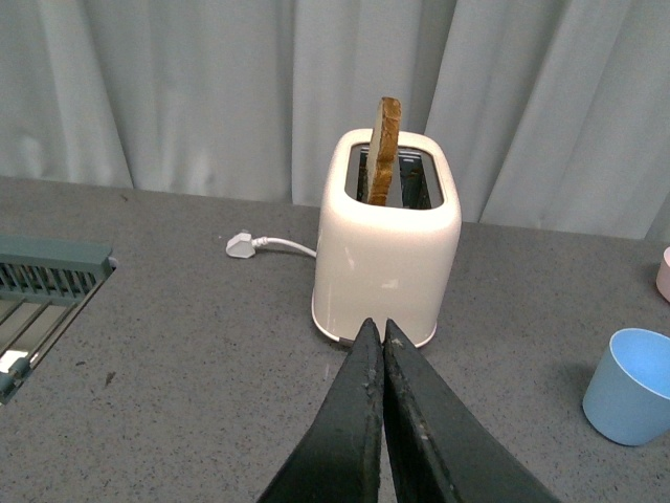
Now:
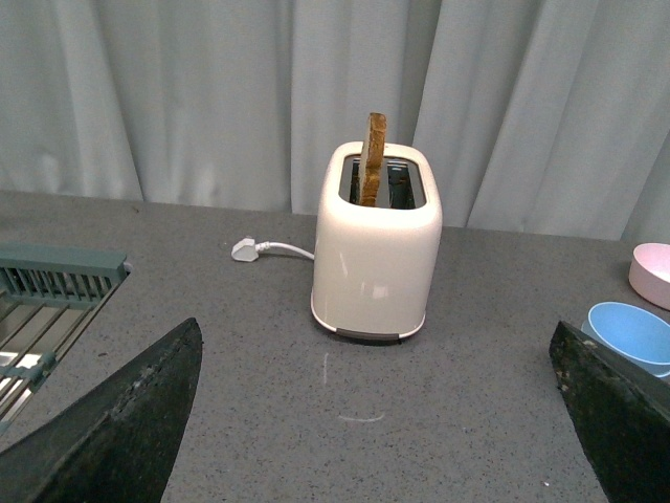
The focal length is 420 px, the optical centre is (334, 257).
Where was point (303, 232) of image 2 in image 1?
[304, 225]
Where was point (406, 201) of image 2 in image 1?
[419, 197]
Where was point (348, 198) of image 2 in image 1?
[355, 194]
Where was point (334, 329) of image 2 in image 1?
[337, 338]
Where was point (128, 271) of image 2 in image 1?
[113, 267]
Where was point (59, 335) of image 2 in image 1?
[36, 337]
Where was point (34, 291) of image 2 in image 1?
[13, 286]
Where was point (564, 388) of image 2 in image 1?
on the gripper
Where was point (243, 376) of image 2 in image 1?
[235, 391]
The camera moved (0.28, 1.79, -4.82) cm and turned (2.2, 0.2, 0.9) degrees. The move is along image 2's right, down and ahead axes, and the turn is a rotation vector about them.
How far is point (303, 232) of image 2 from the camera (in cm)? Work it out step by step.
In image 1: (304, 225)
Lens distortion: small
With the camera's turn undone = (304, 225) rotated by (-2.2, -0.2, -0.9) degrees = (302, 242)
Shift in y = 242 − 232 = 10 px
Pixels from centre = 242 − 257 = -15 px
Depth = (focal length × move down − pixels from centre × move ahead) ÷ shift = (420 × 1.79 − (-15) × (-4.82)) ÷ 10 = (751.8 − 72.3) ÷ 10 = 679.5 ÷ 10 = 68.0 cm
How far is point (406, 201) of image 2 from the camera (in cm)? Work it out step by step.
In image 1: (419, 197)
Lens distortion: small
With the camera's turn undone = (419, 197) rotated by (-2.2, -0.2, -0.9) degrees = (416, 212)
Shift in y = 212 − 201 = 11 px
Pixels from centre = 212 − 257 = -45 px
Depth = (focal length × move down − pixels from centre × move ahead) ÷ shift = (420 × 1.79 − (-45) × (-4.82)) ÷ 11 = (751.8 − 216.9) ÷ 11 = 534.9 ÷ 11 = 48.6 cm
